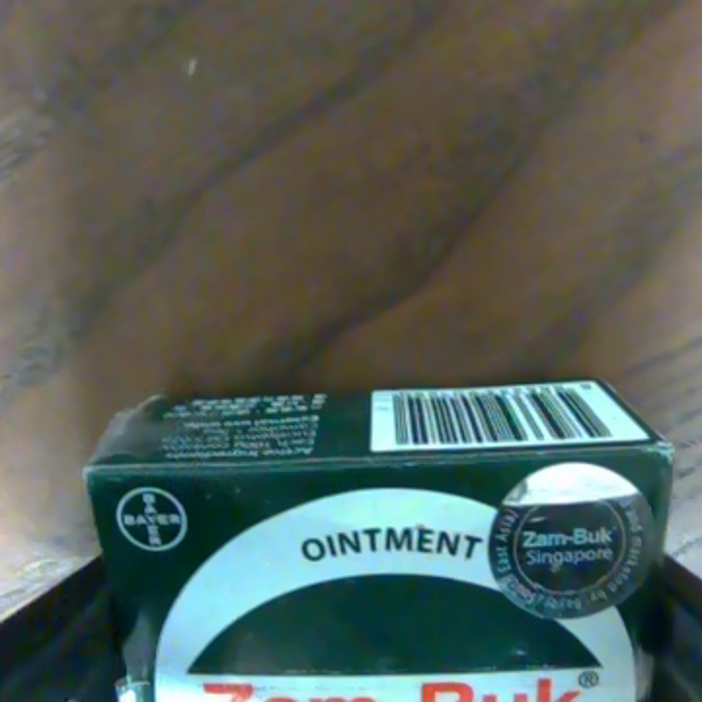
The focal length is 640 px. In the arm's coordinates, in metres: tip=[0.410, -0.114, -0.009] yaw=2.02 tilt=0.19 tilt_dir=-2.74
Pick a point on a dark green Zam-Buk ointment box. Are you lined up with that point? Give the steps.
Dark green Zam-Buk ointment box: pixel (381, 546)
Spot straight below the gripper: (384, 580)
Error right in the picture ≈ 0.000 m
Error up in the picture ≈ 0.019 m
Picture right, in the arm's axes = (cos(yaw), sin(yaw)) = (cos(2.02), sin(2.02)) = (-0.434, 0.901)
Picture up, in the arm's axes = (-sin(yaw), cos(yaw)) = (-0.901, -0.434)
Move = error right × picture right + error up × picture up = 0.000 × (-0.434, 0.901) + 0.019 × (-0.901, -0.434) = (-0.017, -0.008) m
Target = tip + move = (0.410, -0.114) + (-0.017, -0.008) = (0.393, -0.122) m
Distance to move = √((-0.017)² + (-0.008)²) = 0.019 m
Lined up (within 0.02 m)? 0.019 < 0.02, so yes
